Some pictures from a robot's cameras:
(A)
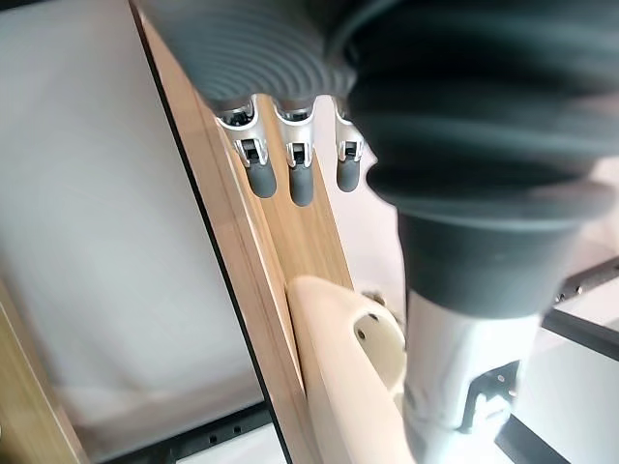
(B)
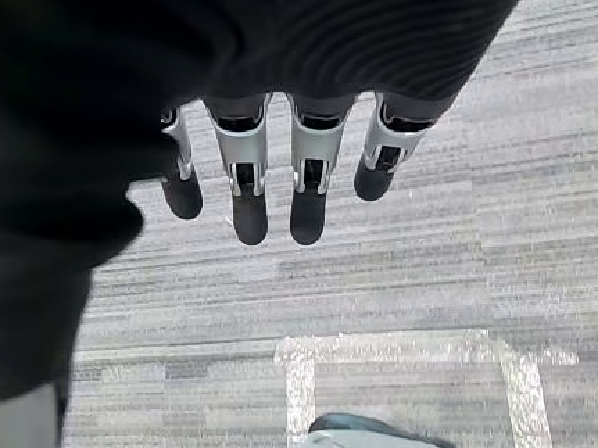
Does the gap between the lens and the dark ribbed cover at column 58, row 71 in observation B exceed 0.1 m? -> Nope.
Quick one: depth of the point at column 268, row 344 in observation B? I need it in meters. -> 0.54
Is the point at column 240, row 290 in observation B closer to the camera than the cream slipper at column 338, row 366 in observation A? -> Nope.
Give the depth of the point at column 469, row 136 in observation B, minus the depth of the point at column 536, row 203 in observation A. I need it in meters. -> 0.52
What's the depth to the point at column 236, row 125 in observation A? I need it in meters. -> 0.11
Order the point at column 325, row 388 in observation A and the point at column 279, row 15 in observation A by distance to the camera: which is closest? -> point at column 279, row 15 in observation A
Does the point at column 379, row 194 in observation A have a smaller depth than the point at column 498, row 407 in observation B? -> Yep.
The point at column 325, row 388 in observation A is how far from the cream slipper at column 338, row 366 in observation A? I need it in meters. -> 0.01
